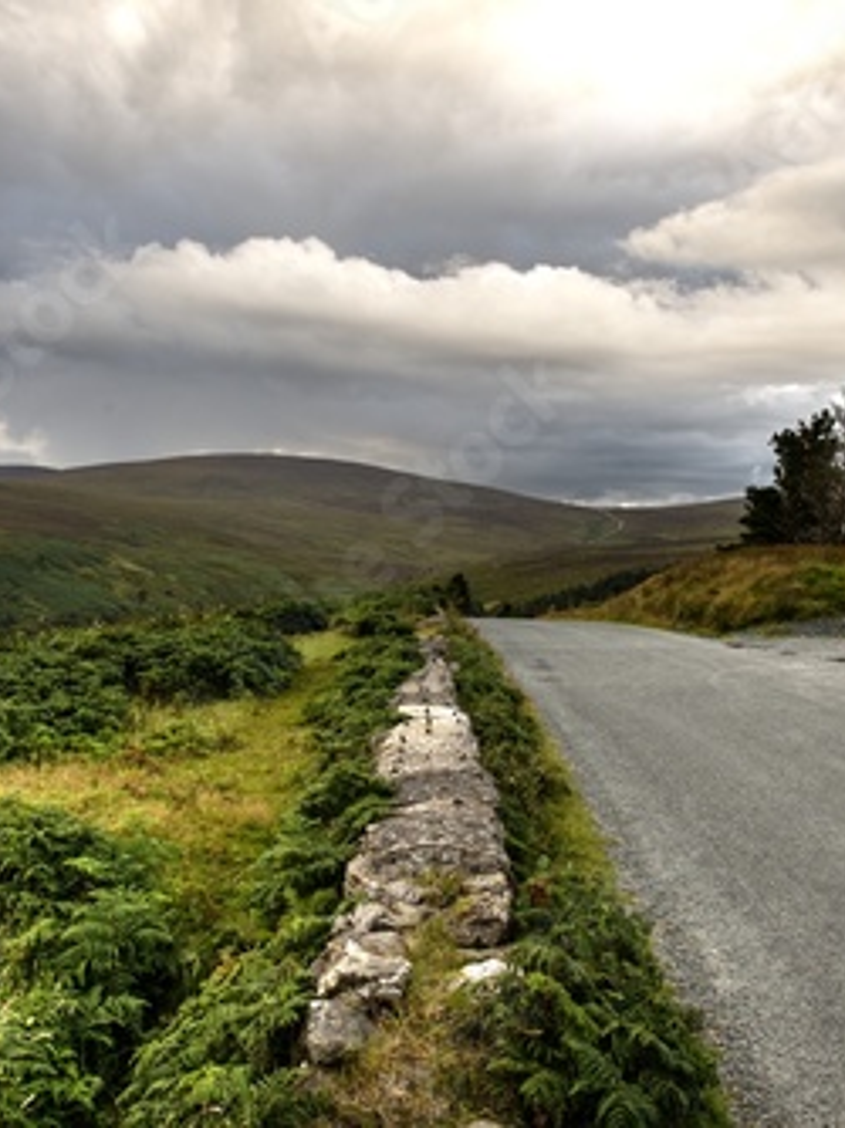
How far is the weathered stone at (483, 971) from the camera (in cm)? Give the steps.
Edges: (457, 980), (509, 967)
True span ≈ 35.0 cm
Apparent span = √((509 − 457)² + (980 − 967)²) = 54 px
Focal length ≈ 920 px
Distance from the camera = focal length × true span / apparent span = 920 × 35.0 / 54 = 596.3 cm
